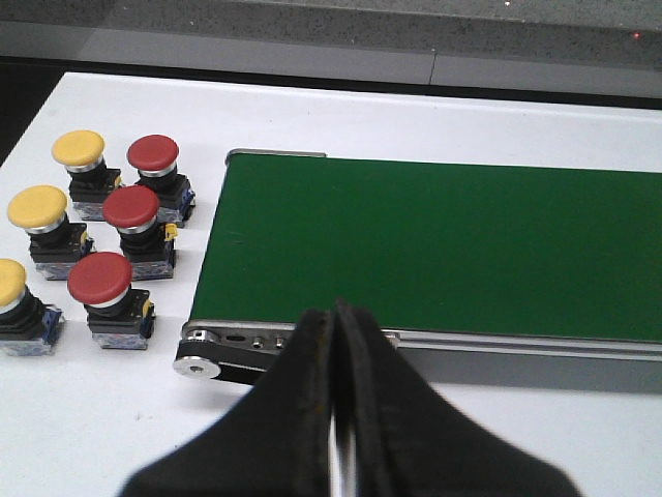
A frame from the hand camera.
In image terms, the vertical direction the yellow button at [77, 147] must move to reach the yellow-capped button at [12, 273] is down.
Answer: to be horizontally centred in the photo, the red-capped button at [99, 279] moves right.
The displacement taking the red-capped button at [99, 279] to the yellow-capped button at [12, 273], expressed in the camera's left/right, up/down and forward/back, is 5.4 centimetres left, 0.3 centimetres up and 0.1 centimetres forward.
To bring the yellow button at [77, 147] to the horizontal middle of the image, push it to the right.
